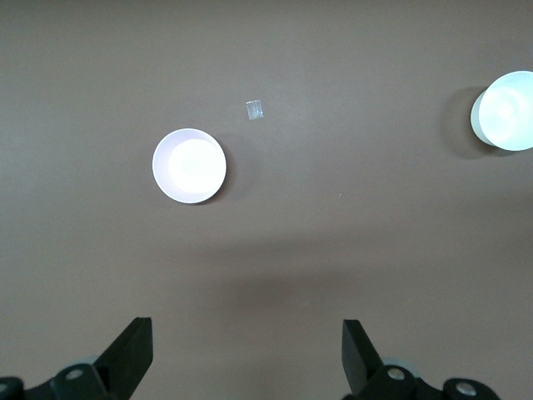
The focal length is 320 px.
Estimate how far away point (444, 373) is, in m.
0.585
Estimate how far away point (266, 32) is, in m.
0.522
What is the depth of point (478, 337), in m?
0.575
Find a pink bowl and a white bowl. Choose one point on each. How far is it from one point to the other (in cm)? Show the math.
Pink bowl: at (189, 166), depth ≈ 55.2 cm
White bowl: at (505, 110), depth ≈ 51.9 cm
Offset across the image ≈ 52.8 cm
Depth offset = 55.2 - 51.9 = 3.3 cm
Straight-line distance = √(offset across the image² + depth offset²) = √(52.8² + 3.3²) = 52.9 cm
